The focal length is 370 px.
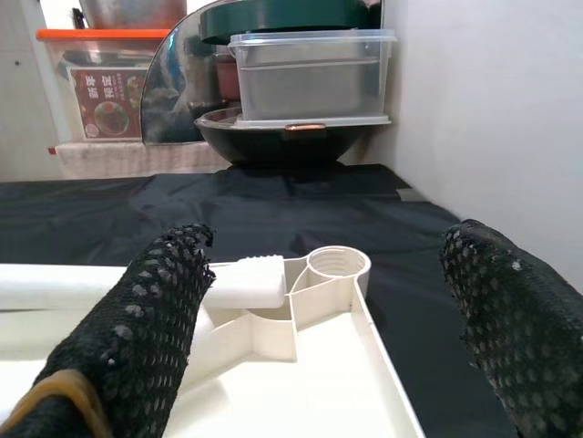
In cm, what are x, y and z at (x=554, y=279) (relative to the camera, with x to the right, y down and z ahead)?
(4.8, 1.2, 6.8)

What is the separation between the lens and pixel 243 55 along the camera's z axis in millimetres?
590

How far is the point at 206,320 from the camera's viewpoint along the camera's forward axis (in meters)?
0.234

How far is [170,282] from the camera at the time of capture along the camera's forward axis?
0.242 ft

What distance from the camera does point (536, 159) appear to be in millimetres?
319

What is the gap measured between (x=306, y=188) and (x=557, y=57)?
0.346 metres

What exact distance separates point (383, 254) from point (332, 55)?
1.230 feet

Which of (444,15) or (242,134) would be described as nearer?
(444,15)

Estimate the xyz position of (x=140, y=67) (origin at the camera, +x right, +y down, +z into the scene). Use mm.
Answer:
(-381, -367, 921)

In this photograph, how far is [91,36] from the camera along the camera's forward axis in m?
0.896

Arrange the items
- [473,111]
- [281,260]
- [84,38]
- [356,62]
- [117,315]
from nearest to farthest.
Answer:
[117,315] < [281,260] < [473,111] < [356,62] < [84,38]

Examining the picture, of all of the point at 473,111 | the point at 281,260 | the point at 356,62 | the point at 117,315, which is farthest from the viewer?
the point at 356,62

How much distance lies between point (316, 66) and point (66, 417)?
616mm

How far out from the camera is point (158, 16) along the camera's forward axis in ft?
3.119

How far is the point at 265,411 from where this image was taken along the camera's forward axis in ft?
0.662

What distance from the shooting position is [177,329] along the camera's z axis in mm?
73

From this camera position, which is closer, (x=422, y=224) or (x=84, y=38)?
(x=422, y=224)

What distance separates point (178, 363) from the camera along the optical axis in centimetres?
7.4

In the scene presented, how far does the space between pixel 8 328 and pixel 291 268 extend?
191mm

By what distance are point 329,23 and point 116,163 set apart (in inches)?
26.68

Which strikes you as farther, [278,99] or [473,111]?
[278,99]

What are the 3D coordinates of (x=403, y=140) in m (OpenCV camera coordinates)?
(0.177, -0.121, 0.597)

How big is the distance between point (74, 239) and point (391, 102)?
519mm
